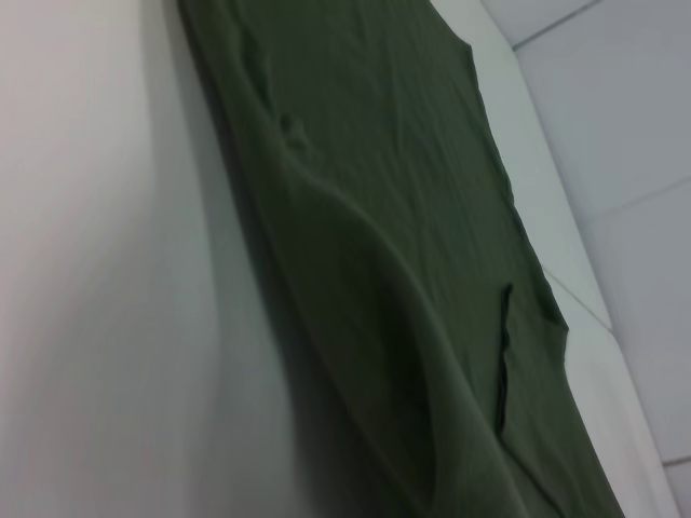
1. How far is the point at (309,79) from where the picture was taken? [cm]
Approx. 39.7 cm
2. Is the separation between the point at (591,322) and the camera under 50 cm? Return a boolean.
False
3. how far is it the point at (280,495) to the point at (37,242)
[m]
Approx. 0.121 m
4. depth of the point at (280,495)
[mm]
Approx. 238 mm
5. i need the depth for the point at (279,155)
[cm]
Approx. 32.2 cm
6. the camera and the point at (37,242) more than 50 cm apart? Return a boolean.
False
